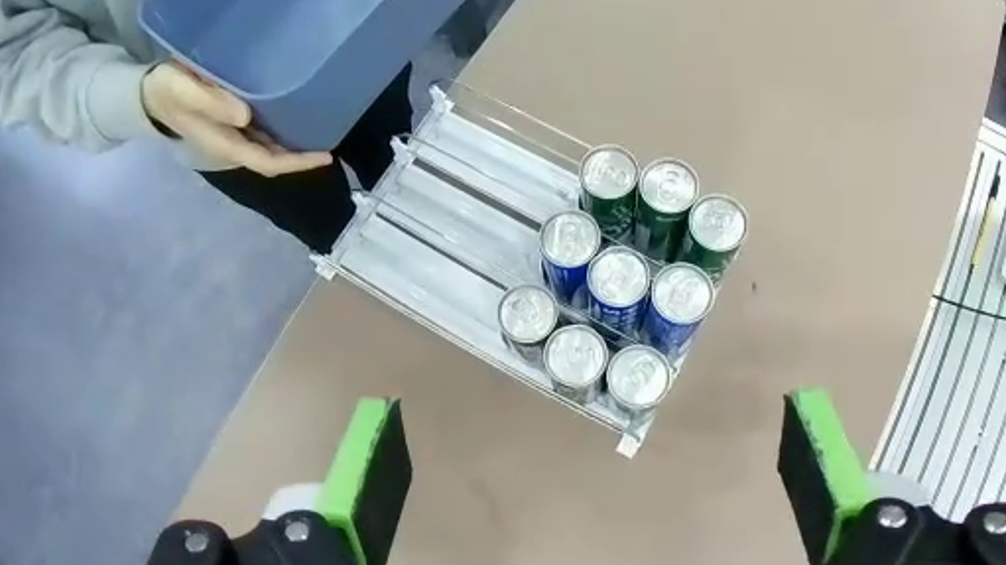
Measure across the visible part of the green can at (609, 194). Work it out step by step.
Physical span ≈ 4.6 cm
Edge pixels: (581, 194), (634, 194)
Span in the image = 634 − 581 = 53 px
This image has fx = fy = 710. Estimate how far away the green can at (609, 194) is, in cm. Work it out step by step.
Distance = focal length × physical span / span in the image = 710 × 4.6 / 53 = 61.6 cm
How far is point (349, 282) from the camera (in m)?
0.72
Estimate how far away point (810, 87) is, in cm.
81.8
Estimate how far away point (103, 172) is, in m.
1.76
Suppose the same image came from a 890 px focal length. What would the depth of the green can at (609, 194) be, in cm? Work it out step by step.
Distance = focal length × physical span / span in the image = 890 × 4.6 / 53 = 77.2 cm
